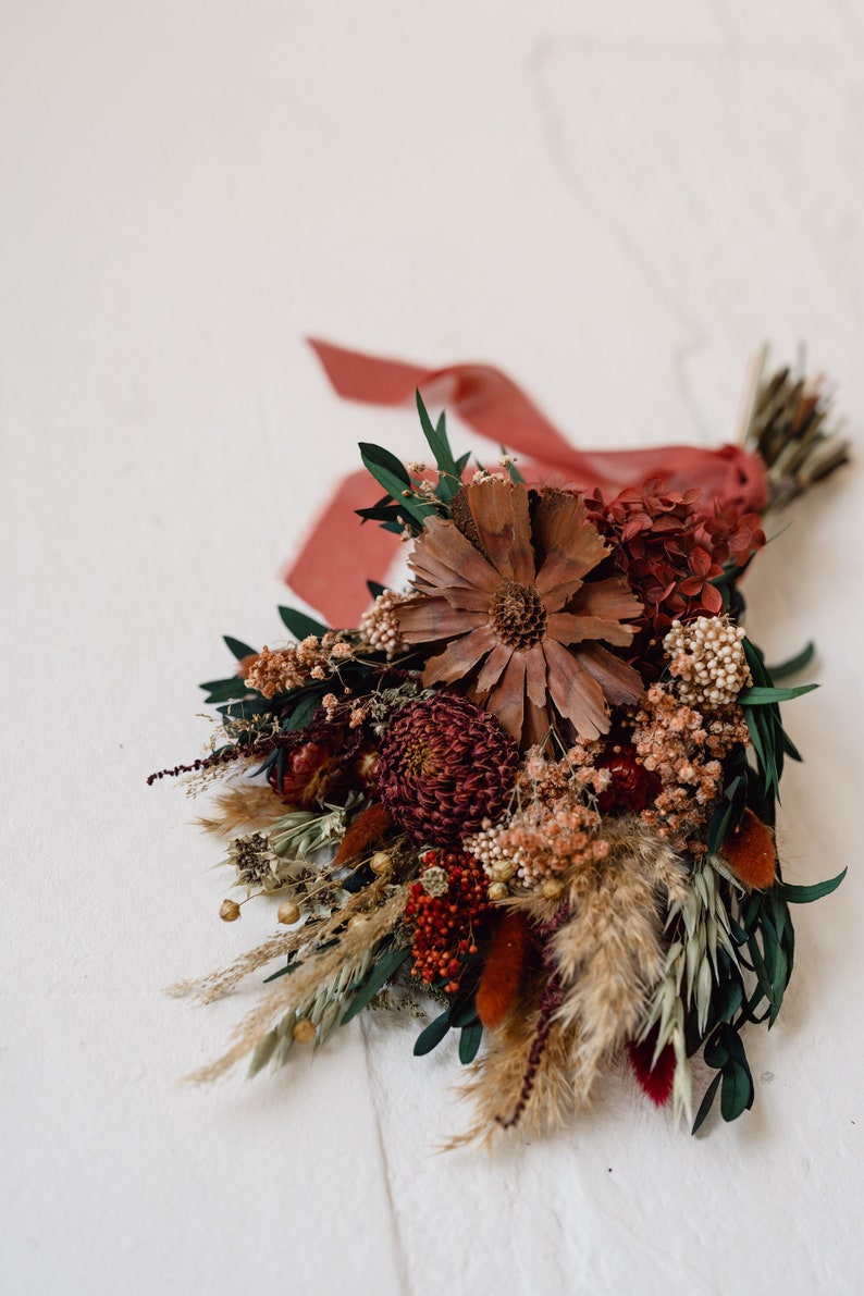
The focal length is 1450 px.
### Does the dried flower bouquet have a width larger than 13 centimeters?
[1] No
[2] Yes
[2]

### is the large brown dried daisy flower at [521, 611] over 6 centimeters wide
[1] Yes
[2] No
[1]

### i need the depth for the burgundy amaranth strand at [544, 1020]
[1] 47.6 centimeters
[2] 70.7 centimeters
[1]

